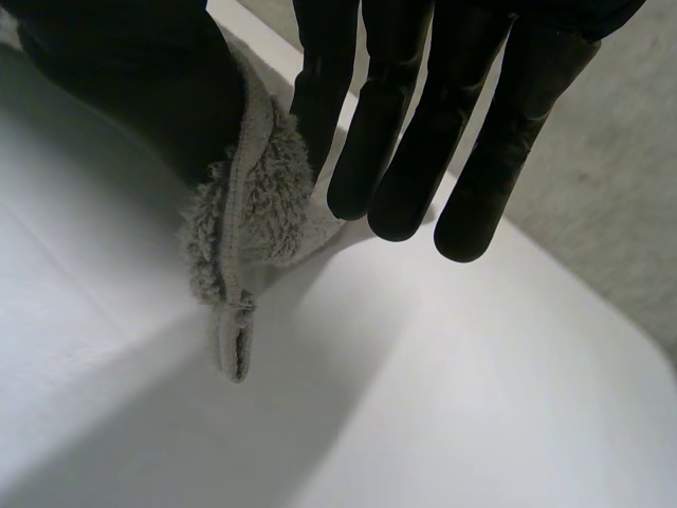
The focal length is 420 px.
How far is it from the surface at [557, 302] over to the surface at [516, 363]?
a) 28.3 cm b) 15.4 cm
b

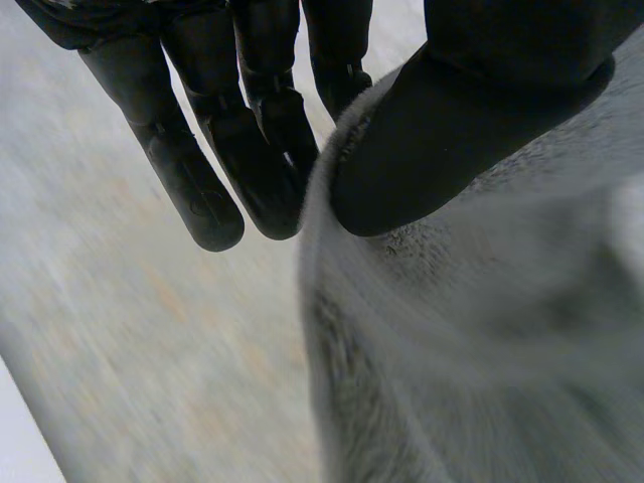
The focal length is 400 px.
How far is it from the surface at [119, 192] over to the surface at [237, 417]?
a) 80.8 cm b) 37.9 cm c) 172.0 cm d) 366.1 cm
b

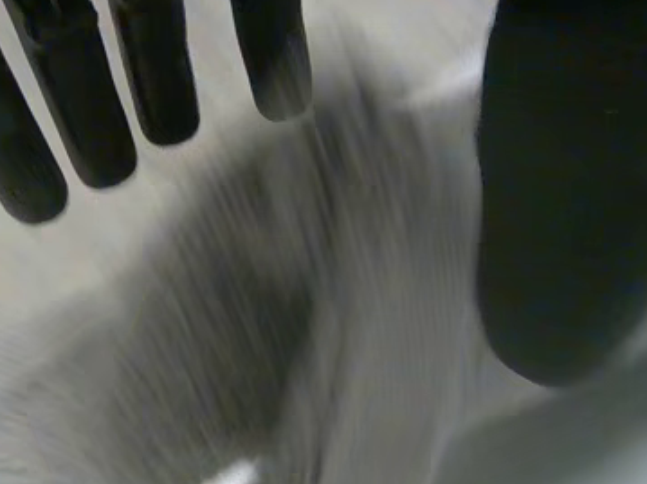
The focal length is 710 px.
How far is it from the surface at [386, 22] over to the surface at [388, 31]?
1.0 cm

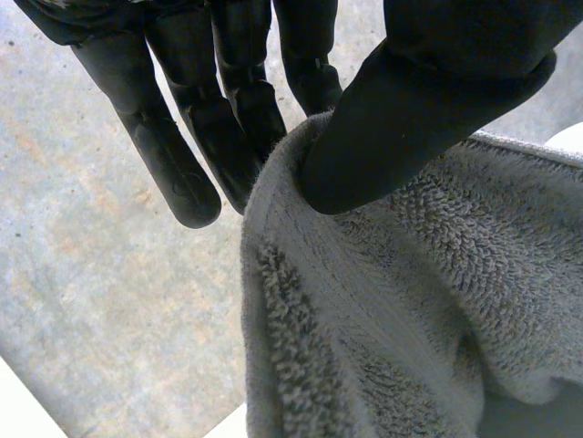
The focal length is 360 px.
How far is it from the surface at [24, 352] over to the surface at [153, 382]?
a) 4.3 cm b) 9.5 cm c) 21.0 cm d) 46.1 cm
c

